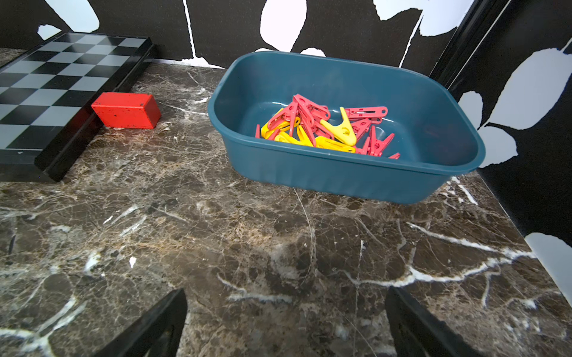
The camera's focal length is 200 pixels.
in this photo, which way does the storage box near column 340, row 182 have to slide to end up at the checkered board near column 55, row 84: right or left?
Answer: left
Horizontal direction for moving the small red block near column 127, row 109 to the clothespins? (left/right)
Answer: right
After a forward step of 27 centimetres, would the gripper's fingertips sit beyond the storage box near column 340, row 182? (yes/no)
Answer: yes
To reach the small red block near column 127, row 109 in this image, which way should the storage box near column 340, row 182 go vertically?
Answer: up
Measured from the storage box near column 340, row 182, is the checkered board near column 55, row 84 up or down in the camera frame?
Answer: up
